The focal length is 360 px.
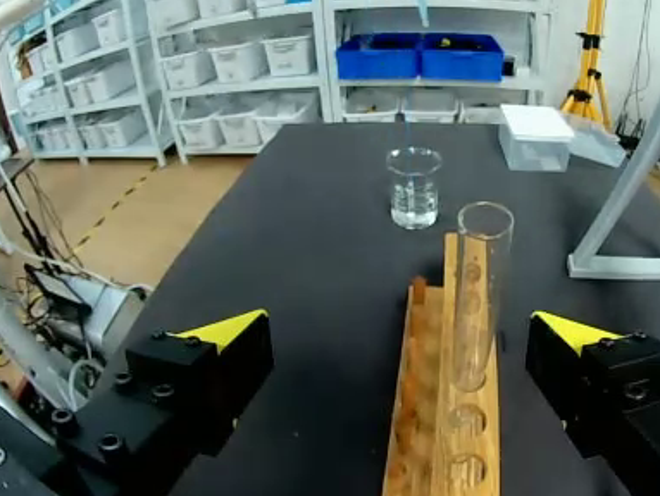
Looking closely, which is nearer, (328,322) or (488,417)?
(488,417)

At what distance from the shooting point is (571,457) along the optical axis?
0.656ft

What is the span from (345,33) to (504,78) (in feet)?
3.259

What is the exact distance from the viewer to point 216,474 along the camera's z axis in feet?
0.807

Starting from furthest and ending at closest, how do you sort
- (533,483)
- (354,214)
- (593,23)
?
1. (593,23)
2. (354,214)
3. (533,483)

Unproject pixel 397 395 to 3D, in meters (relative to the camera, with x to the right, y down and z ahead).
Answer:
(0.048, 0.119, 0.271)

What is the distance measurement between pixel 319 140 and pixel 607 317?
563 millimetres

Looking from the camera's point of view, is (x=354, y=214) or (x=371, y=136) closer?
(x=354, y=214)

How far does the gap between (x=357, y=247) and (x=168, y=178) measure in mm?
2267

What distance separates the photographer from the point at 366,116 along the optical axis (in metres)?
1.952

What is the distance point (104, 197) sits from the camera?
7.506 ft

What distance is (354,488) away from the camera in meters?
0.228

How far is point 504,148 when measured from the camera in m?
0.554

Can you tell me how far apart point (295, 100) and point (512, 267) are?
2015 mm

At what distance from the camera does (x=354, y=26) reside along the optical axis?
204.1cm

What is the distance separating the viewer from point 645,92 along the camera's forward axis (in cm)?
162.1

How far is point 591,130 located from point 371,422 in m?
0.611

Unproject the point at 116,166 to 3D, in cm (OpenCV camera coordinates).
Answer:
(-185.3, -59.2, 266.4)

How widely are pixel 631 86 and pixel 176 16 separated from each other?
3.005m

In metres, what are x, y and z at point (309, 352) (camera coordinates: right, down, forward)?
(-0.022, 0.097, 0.331)

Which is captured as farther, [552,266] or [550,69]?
[550,69]

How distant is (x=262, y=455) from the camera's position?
258 mm

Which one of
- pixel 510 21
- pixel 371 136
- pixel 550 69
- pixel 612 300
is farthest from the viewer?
pixel 510 21
